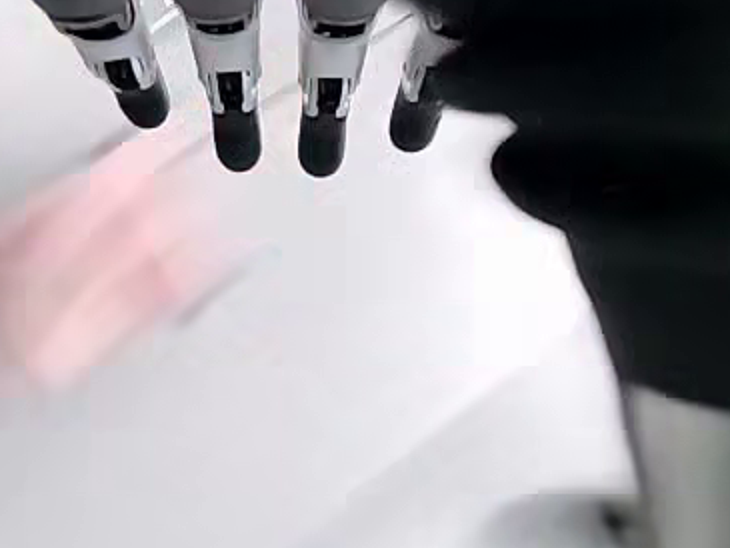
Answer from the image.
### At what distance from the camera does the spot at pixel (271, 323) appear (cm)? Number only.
77.2

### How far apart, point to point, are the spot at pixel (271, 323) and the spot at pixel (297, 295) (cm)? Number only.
4.8

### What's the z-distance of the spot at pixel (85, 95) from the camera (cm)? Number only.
58.4

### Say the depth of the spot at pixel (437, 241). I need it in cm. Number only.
88.2

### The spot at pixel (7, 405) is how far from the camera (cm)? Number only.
62.3

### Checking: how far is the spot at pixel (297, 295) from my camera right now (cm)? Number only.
78.2

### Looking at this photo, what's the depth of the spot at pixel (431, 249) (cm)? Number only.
88.0

